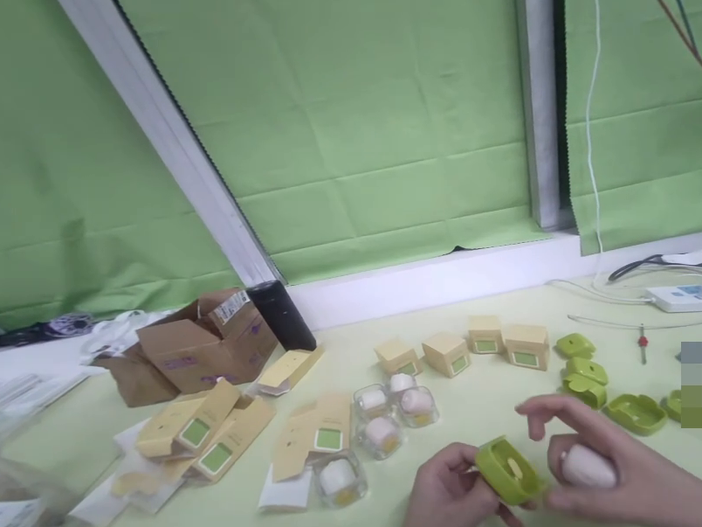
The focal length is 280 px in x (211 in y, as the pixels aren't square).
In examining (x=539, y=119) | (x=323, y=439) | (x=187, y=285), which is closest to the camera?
(x=323, y=439)

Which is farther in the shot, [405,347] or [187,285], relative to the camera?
[187,285]

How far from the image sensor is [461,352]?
424 mm

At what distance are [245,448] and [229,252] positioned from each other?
500mm

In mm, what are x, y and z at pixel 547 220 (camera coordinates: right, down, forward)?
(488, -141, 636)

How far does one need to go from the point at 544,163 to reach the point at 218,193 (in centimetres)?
72.5

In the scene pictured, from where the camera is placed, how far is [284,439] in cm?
36.9

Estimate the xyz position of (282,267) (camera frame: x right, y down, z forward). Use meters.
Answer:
(-0.184, 0.016, 0.814)

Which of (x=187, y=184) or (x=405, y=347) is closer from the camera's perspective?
(x=405, y=347)

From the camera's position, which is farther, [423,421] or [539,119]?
[539,119]

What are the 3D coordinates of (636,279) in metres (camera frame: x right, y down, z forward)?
(0.642, 0.049, 0.542)

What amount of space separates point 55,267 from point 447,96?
43.78 inches

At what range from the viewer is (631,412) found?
0.910 feet

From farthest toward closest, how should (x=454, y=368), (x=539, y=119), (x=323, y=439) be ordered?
(x=539, y=119), (x=454, y=368), (x=323, y=439)

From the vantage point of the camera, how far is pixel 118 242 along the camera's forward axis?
30.51 inches

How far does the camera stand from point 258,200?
679mm

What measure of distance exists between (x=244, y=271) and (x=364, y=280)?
0.30 meters

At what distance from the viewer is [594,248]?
588 millimetres

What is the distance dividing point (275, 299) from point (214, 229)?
0.931 ft

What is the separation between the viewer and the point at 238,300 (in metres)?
0.62

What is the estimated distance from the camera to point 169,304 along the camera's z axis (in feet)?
2.93

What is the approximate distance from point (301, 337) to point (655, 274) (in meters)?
0.80

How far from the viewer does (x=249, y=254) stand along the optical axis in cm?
70.5
